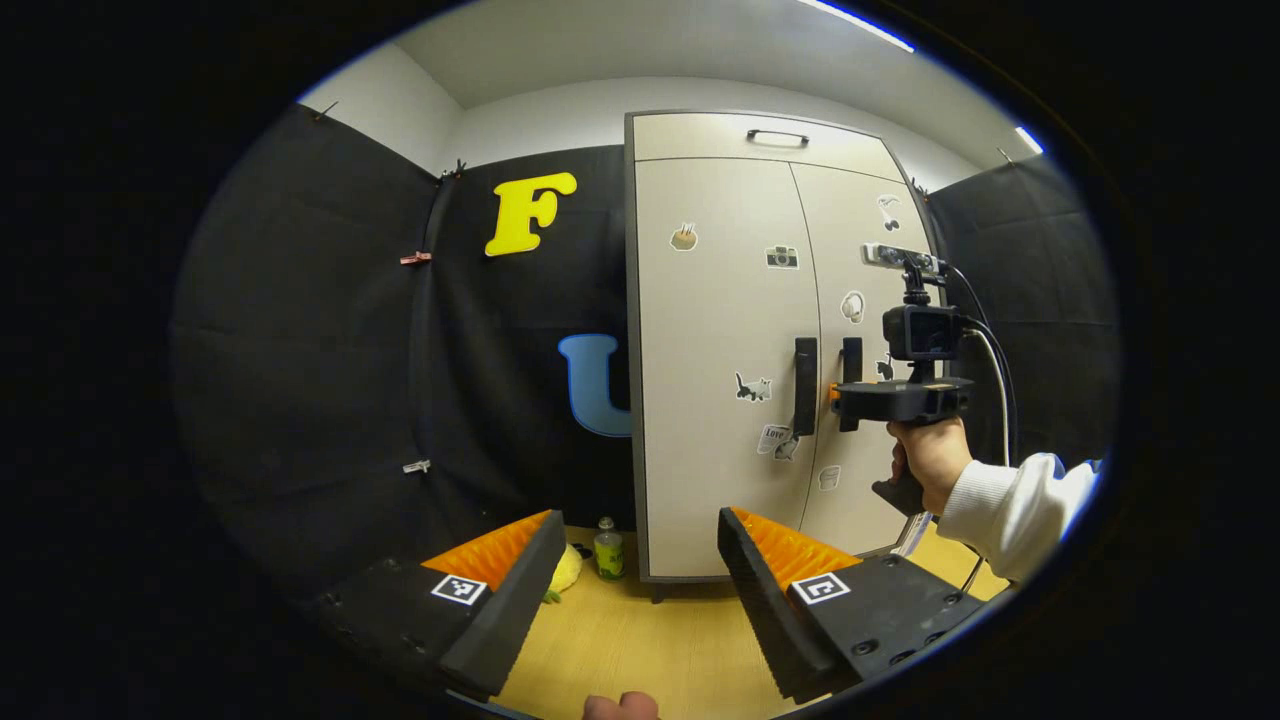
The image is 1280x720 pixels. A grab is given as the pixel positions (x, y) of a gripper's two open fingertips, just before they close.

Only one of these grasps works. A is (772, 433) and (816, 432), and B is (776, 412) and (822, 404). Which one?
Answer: B

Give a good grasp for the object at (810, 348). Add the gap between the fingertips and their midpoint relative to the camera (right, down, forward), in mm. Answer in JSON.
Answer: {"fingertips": [[775, 387], [822, 386]], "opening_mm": 72, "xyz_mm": [223, 33, 400]}

